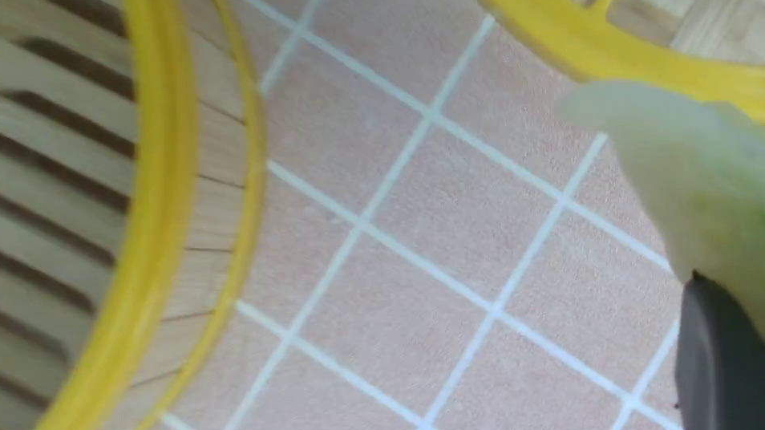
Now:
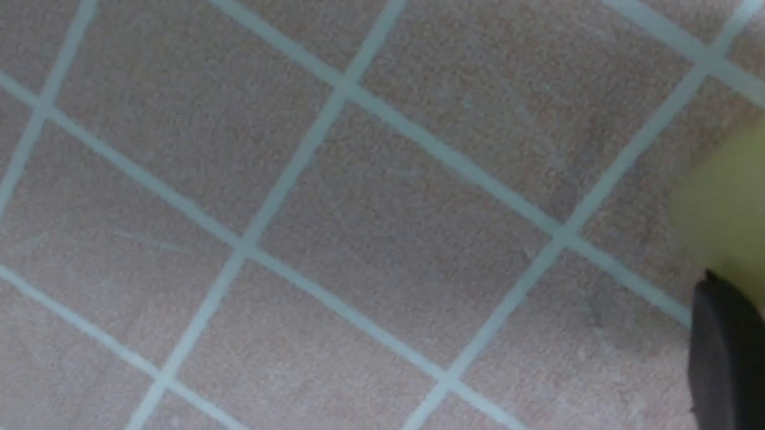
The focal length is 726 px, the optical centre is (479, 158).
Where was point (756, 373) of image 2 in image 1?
on the gripper
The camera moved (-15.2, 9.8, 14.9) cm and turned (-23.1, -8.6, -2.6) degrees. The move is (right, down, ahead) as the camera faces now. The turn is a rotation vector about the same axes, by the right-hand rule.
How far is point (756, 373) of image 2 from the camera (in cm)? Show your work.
Match in image 1: it moves with the camera, so can't triangulate
Estimated depth ≈ 8.6 cm
